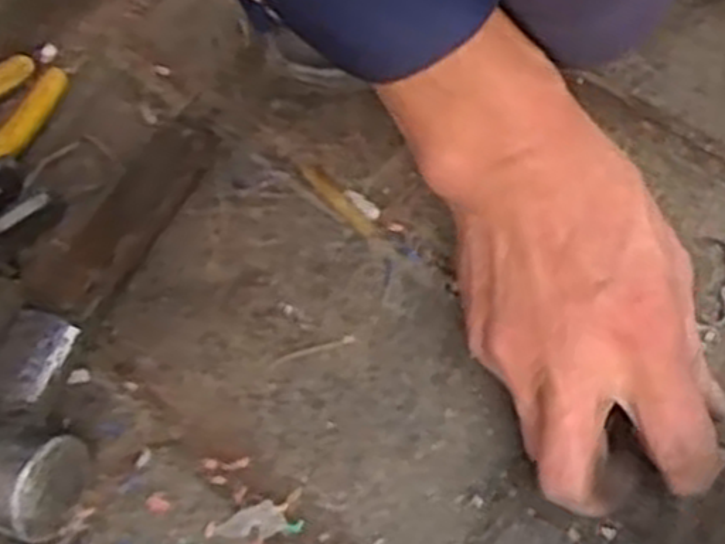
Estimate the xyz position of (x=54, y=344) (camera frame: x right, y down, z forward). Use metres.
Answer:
(-0.123, 0.029, 0.466)

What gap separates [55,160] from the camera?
55.7 cm

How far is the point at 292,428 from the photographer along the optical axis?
1.523 ft

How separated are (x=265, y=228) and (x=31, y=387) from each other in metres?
0.12

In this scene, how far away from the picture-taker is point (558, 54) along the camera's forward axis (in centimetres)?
40.6

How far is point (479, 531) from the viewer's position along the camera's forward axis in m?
0.43

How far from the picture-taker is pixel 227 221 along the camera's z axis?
52.3 centimetres

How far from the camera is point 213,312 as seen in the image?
19.60 inches

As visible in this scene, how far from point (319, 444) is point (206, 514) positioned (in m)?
0.05

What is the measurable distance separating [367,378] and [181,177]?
0.424 ft

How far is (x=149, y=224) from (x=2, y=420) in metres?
0.11

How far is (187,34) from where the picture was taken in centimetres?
59.4

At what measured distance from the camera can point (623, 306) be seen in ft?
1.25

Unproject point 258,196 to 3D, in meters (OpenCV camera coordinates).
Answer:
(-0.048, -0.035, 0.527)

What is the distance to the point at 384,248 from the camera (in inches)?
20.00

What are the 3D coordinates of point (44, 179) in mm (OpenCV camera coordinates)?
(-152, -45, 552)
